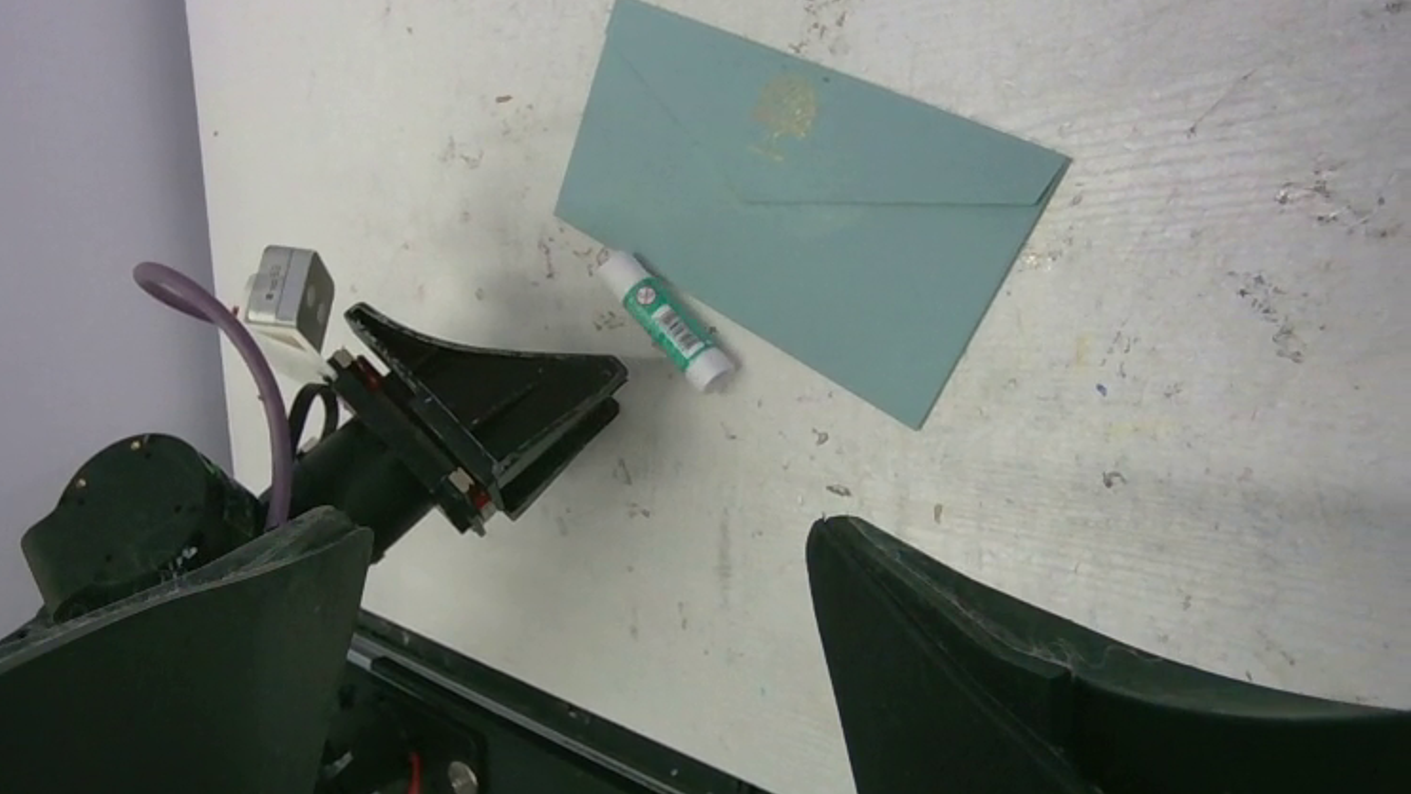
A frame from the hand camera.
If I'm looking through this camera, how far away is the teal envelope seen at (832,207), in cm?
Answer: Roughly 33.4 cm
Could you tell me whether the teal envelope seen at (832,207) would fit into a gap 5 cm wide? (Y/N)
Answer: N
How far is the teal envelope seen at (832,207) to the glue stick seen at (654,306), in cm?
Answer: Roughly 9.3 cm
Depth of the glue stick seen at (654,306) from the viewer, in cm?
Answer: Roughly 38.7 cm
